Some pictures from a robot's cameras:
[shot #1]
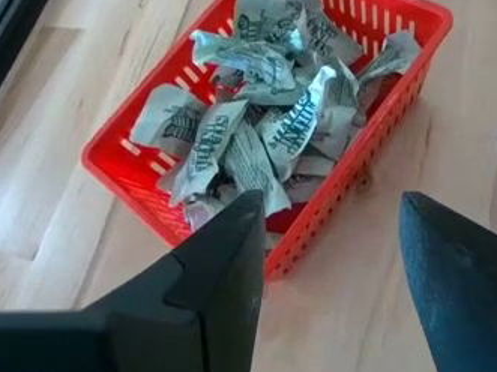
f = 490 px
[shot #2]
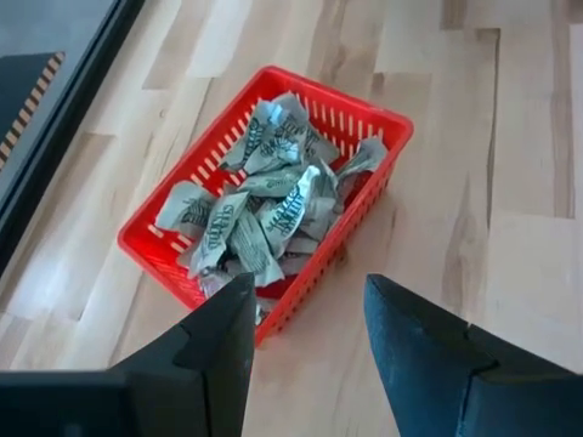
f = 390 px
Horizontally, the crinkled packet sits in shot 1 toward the left.
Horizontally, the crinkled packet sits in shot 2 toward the left.
